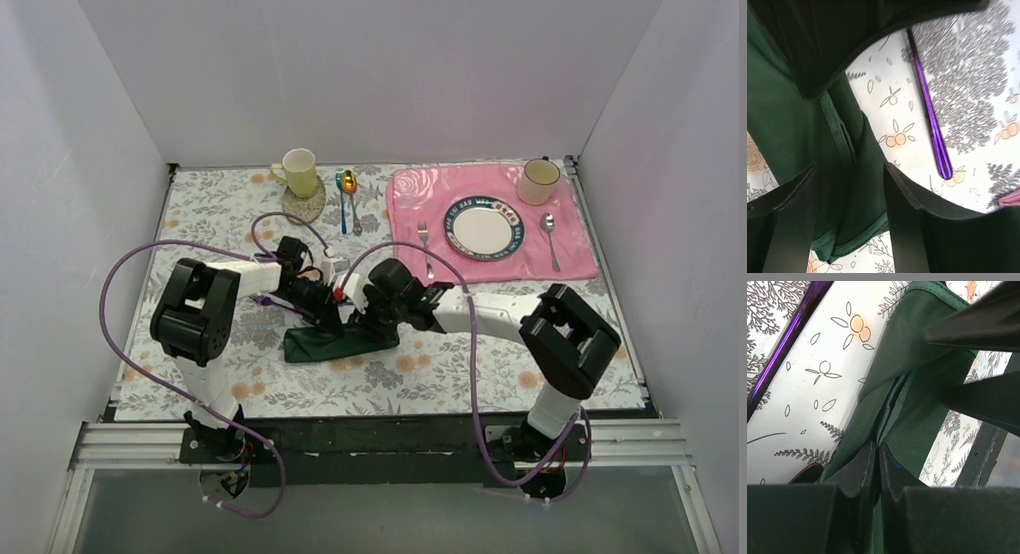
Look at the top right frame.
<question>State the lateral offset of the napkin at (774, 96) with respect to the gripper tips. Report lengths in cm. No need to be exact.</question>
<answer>left: 6 cm</answer>
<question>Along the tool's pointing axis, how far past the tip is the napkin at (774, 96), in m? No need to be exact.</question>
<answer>0.04 m</answer>
